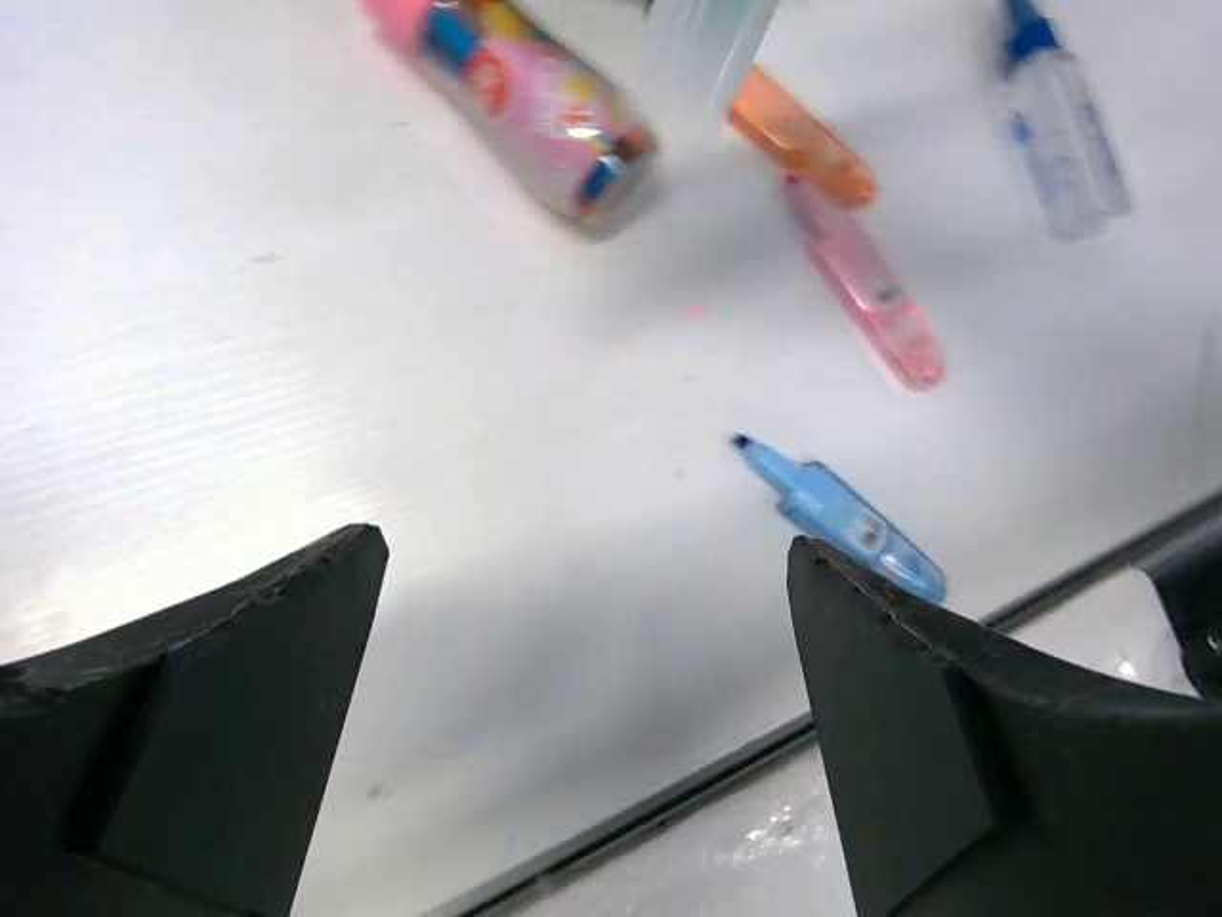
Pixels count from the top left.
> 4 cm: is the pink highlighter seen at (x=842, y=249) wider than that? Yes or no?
No.
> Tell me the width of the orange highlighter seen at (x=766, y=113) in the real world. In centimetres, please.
Roughly 2.6 cm.
